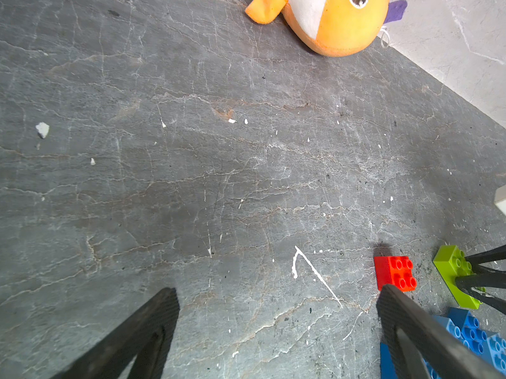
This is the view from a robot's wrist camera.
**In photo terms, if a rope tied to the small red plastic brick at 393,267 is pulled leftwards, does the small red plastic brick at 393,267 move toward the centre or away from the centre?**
toward the centre

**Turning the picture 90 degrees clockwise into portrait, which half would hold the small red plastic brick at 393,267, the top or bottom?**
bottom

